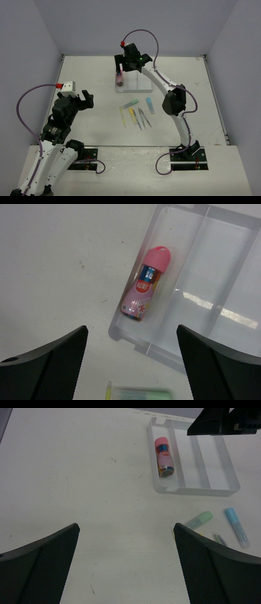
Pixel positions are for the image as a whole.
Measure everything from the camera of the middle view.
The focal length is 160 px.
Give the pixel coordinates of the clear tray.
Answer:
(211, 277)

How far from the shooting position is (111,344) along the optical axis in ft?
1.071

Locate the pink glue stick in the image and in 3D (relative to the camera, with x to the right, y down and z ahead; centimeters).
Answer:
[146, 284], at (2.0, -3.1, 25.9)

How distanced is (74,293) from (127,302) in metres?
0.137

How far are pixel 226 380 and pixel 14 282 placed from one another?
0.453 meters

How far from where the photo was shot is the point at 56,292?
34.9 cm

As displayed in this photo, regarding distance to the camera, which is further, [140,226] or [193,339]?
[140,226]

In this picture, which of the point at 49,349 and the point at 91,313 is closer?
the point at 49,349

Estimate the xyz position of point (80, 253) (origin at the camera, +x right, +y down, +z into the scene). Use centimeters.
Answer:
(-11.0, -10.5, 32.9)

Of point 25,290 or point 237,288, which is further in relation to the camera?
point 25,290

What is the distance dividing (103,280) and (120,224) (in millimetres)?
110

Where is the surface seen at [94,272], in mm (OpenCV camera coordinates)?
(-80, -66, 325)

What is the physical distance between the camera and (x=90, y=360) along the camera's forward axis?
1.117 feet

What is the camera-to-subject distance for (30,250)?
1.176ft

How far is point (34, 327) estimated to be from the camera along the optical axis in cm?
36.9

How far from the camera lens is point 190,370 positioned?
11.4 cm

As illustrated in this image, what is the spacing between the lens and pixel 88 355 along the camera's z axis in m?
0.341

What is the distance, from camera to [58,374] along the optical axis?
8.9 centimetres

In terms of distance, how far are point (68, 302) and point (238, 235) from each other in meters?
0.340

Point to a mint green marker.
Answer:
[140,394]
